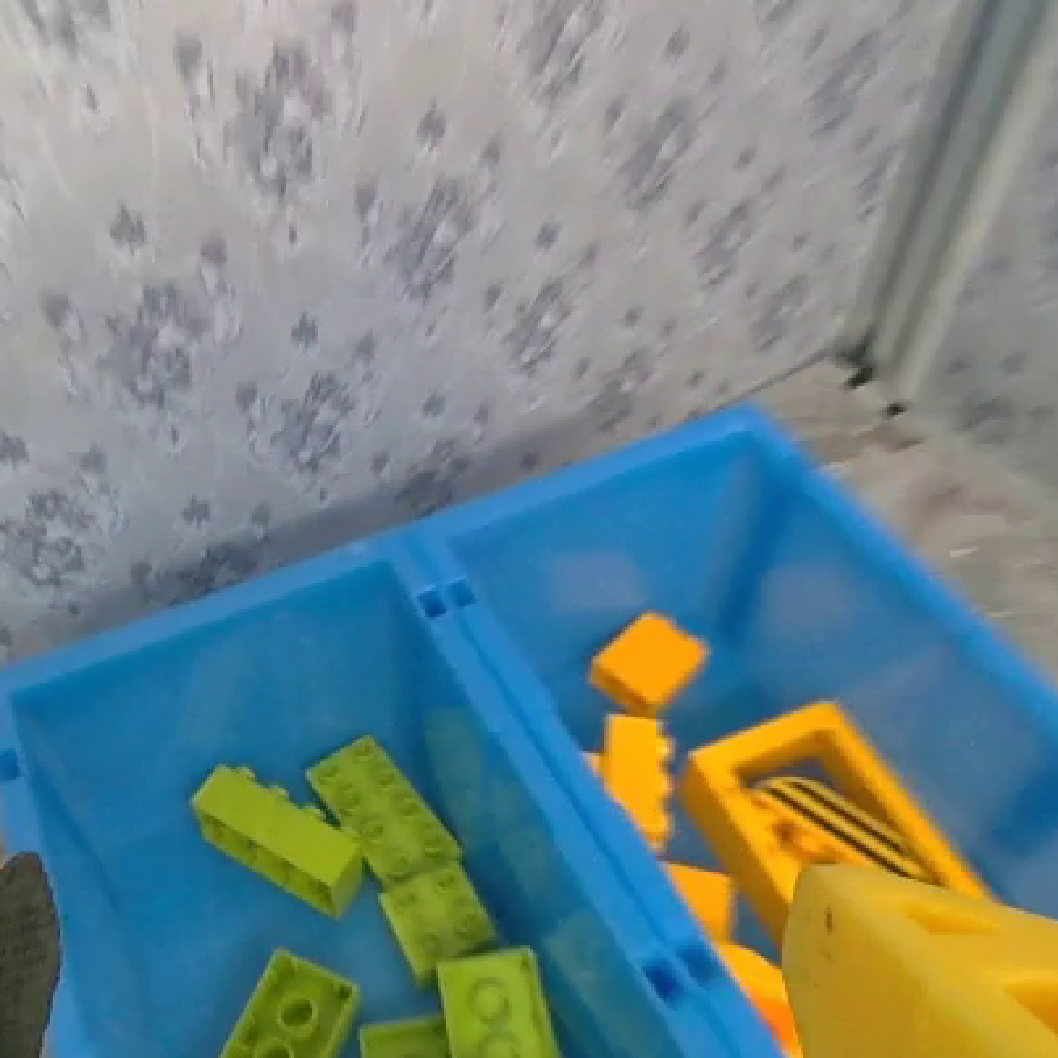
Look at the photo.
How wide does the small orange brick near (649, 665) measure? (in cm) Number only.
4.2
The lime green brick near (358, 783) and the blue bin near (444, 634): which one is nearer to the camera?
blue bin
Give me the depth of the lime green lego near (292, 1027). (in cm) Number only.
33.9
